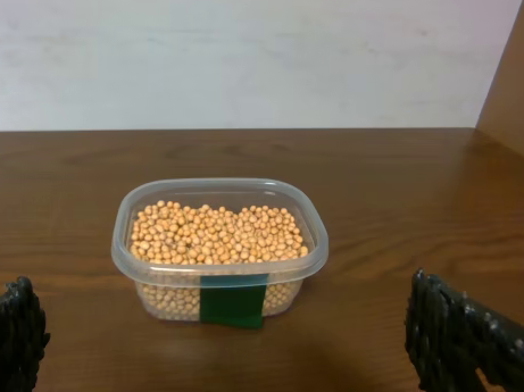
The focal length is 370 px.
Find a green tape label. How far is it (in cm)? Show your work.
Position in the image: (232, 305)
Edges: (200, 301), (263, 301)
Span in pixels = 263 − 200 = 63 px
Real span ≈ 4.5 cm
Distance from the camera = focal length × real span ÷ span in pixels = 370 × 4.5 ÷ 63 = 26.4 cm
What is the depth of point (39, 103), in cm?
55.9
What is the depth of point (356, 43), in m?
0.563
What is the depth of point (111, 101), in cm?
57.0
